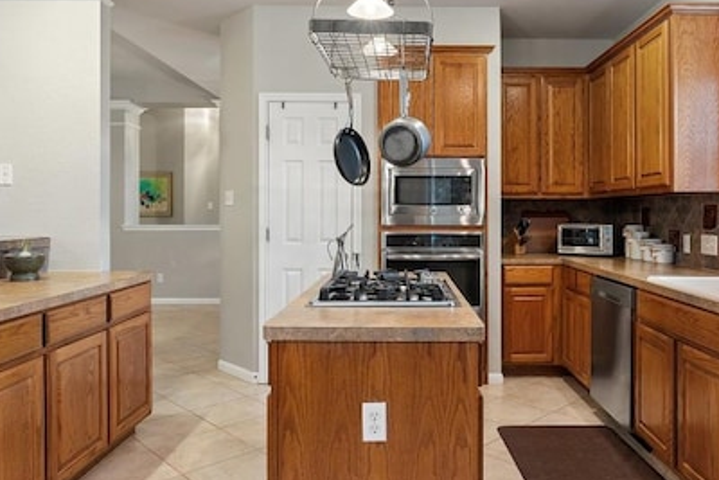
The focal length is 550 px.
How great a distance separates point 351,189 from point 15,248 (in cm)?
200

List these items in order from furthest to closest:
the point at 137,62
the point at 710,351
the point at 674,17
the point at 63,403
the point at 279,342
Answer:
the point at 137,62 → the point at 674,17 → the point at 63,403 → the point at 710,351 → the point at 279,342

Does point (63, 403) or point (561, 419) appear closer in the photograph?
point (63, 403)

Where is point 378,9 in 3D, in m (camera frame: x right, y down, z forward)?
(0.07, -0.76, 1.77)

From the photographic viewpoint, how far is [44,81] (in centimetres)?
314

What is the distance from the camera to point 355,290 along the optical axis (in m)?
2.04

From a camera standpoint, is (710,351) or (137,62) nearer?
(710,351)

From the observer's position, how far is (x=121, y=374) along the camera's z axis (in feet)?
9.44

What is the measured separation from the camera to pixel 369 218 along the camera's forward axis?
3951 mm

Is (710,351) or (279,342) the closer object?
(279,342)

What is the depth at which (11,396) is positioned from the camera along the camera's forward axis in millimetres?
2080

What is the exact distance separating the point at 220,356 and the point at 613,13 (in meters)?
3.94

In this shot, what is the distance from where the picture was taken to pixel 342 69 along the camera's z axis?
2.18m

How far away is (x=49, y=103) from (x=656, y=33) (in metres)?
3.44

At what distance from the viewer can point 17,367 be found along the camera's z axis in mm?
2111

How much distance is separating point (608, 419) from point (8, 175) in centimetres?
368

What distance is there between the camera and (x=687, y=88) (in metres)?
2.84

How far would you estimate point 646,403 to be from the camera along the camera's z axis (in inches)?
102

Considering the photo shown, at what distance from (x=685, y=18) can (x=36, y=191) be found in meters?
3.71

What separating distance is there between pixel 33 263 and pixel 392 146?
1835mm

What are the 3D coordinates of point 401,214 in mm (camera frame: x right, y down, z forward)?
(299, -177, 3732)

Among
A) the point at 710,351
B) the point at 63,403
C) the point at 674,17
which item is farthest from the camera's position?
the point at 674,17

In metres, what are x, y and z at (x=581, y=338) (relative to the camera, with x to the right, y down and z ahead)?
(1.44, 0.64, 3.48)
